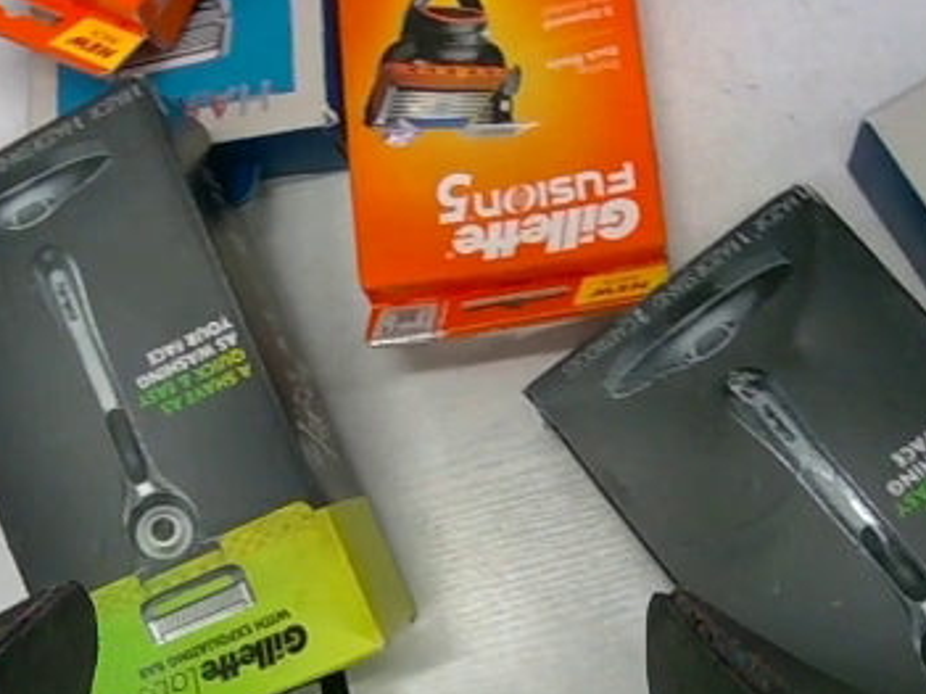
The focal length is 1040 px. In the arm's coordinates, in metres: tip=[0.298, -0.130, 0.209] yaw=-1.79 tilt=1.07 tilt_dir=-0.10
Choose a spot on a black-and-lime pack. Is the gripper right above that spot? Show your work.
Black-and-lime pack: pixel (821, 468)
Where the gripper would land: (533, 641)
Offset right in the image ≈ 0.083 m
Offset up in the image ≈ 0.043 m
Image right, in the arm's axes = (cos(yaw), sin(yaw)) = (cos(-1.79), sin(-1.79)) = (-0.217, -0.976)
Image up, in the arm's axes = (-sin(yaw), cos(yaw)) = (0.976, -0.217)
Move = offset right × image right + offset up × image up = 0.083 × (-0.217, -0.976) + 0.043 × (0.976, -0.217) = (0.024, -0.090) m
New position = tip + move = (0.298, -0.130) + (0.024, -0.090) = (0.322, -0.220) m
Distance to move = √(0.024² + (-0.090)²) = 0.093 m
Lined up (within 0.02 m)? 0.093 ≥ 0.02, so no
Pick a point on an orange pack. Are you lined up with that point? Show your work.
Orange pack: pixel (505, 183)
Where the gripper would land: (533, 641)
Offset right in the image ≈ -0.004 m
Offset up in the image ≈ 0.146 m
Image right, in the arm's axes = (cos(yaw), sin(yaw)) = (cos(-1.79), sin(-1.79)) = (-0.217, -0.976)
Image up, in the arm's axes = (-sin(yaw), cos(yaw)) = (0.976, -0.217)
Move = offset right × image right + offset up × image up = -0.004 × (-0.217, -0.976) + 0.146 × (0.976, -0.217) = (0.143, -0.028) m
New position = tip + move = (0.298, -0.130) + (0.143, -0.028) = (0.441, -0.158) m
Distance to move = √(0.143² + (-0.028)²) = 0.146 m
Lined up (within 0.02 m)? 0.146 ≥ 0.02, so no
